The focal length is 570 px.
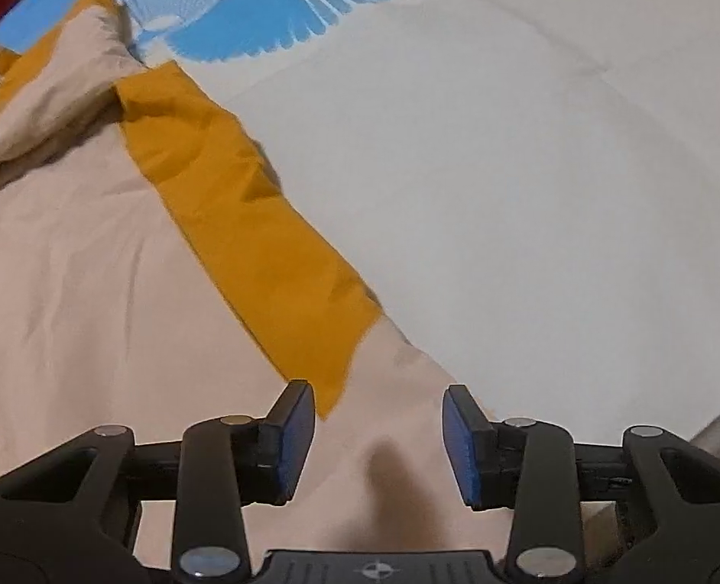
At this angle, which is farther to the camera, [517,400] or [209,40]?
[209,40]

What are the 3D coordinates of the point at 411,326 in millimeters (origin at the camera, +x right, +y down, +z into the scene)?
(23, 16, 261)

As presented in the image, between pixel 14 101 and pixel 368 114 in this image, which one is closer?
pixel 368 114

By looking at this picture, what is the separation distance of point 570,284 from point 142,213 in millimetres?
248

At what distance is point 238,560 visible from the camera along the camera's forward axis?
0.060m

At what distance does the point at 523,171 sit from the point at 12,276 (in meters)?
0.324

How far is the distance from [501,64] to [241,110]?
182mm

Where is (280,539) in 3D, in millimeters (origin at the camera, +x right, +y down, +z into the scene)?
(-31, 94, 203)

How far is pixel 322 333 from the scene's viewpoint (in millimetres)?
252

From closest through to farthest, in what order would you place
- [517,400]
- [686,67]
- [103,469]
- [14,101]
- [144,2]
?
[103,469], [517,400], [686,67], [14,101], [144,2]

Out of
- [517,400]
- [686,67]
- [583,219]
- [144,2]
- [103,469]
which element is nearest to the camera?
[103,469]

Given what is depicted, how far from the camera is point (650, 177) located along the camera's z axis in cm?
27.6

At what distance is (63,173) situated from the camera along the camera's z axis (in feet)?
1.274

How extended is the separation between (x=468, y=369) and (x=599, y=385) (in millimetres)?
57

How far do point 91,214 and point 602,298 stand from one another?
0.308 m

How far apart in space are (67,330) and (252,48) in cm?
27.3

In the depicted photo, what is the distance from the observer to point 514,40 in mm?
366

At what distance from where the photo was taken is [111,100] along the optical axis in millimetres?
418

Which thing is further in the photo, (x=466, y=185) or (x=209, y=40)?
(x=209, y=40)

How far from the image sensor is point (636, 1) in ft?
1.218

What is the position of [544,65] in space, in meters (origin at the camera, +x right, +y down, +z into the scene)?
(0.121, -0.149, 0.343)

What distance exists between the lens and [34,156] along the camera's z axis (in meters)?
0.407

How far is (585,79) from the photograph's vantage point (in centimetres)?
32.9
